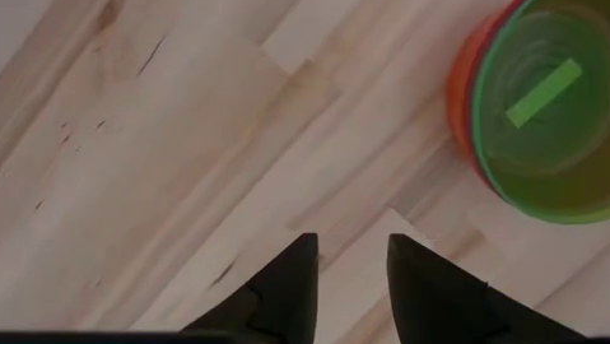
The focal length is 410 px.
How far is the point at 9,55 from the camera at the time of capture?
0.22m

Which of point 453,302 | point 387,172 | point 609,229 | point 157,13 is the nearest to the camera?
point 453,302

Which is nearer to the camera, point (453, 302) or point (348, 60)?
point (453, 302)

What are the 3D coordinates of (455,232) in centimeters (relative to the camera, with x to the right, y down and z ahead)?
(9.7, 3.9, 26.1)

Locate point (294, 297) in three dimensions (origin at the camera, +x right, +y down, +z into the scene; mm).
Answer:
(-2, 21, 69)

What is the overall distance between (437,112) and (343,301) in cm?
13.4

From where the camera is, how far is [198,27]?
0.22m

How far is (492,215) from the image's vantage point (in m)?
0.26

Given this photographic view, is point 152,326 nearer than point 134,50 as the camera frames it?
No

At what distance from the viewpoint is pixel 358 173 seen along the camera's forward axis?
0.807 ft

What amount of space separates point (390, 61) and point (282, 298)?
0.616 ft

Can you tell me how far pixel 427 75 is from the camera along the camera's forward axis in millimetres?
233

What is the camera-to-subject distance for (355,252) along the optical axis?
260mm

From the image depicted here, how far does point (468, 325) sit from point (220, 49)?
19.6 cm

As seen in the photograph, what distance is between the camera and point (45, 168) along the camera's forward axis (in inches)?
9.16

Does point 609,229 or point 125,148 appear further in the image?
point 609,229

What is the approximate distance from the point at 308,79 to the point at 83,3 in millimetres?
119

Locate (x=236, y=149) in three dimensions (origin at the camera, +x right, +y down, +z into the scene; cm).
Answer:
(-3.9, -1.2, 23.7)

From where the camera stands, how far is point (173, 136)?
0.764ft

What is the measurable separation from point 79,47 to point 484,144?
0.736 feet

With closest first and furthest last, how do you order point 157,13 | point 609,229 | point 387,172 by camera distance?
point 157,13
point 387,172
point 609,229

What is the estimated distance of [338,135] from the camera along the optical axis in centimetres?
23.9

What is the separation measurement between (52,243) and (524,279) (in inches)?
11.89
